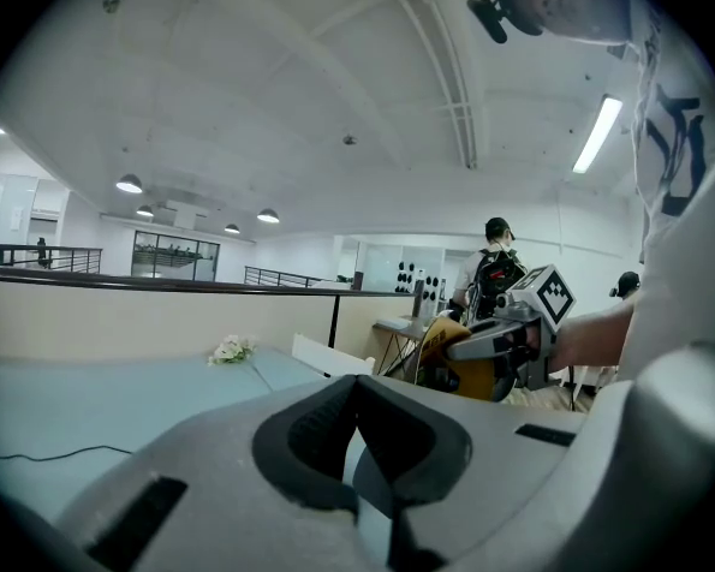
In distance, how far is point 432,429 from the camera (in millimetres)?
50

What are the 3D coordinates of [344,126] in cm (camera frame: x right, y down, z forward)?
(-20.5, -270.8, 246.9)

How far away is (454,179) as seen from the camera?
282.4 cm

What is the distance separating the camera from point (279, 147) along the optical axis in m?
2.927

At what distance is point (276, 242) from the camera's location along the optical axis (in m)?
5.319

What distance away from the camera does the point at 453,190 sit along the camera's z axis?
283.9 cm

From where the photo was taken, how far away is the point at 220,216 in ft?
16.054

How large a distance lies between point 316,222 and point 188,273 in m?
4.495

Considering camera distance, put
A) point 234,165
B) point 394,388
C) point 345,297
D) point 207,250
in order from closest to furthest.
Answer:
point 394,388 → point 345,297 → point 234,165 → point 207,250

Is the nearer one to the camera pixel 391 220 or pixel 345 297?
pixel 345 297

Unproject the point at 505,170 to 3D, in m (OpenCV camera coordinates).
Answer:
(2.622, -2.043, 2.350)

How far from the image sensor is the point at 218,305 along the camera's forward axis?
22.98 inches

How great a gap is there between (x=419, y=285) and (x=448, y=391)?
3.117 metres

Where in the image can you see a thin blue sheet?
[367, 490]

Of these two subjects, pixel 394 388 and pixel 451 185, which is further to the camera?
pixel 451 185

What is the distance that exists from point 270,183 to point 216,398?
5.299m

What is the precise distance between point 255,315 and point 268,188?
5141mm

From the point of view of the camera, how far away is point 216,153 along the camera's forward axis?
2765mm
